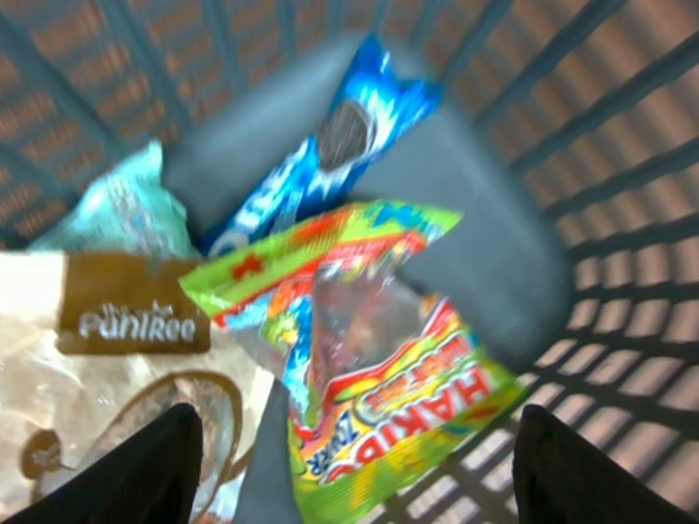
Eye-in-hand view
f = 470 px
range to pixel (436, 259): 304mm
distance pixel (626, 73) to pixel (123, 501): 231mm
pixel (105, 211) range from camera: 242mm
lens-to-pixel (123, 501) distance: 68mm
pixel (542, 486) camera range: 78mm
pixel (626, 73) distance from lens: 200mm
